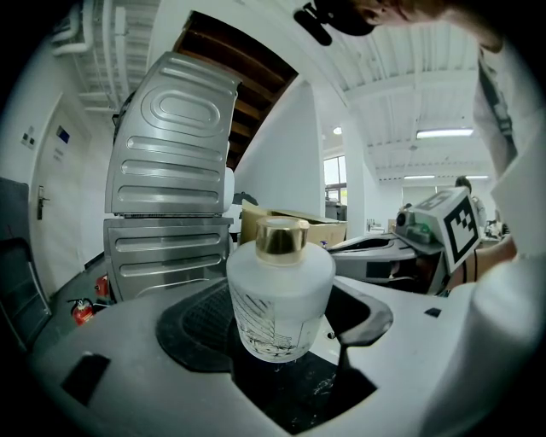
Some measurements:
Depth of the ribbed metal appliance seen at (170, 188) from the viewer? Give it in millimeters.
That's 389 millimeters.
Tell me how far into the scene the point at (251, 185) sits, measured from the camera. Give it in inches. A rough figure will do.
68 inches or so.
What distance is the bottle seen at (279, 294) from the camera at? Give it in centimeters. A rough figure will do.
It's roughly 7 centimeters from the lens.
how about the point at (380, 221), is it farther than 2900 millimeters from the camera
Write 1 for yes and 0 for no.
1
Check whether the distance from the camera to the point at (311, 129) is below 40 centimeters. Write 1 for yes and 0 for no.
0
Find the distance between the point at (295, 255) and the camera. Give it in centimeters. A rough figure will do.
The depth is 8 centimeters.
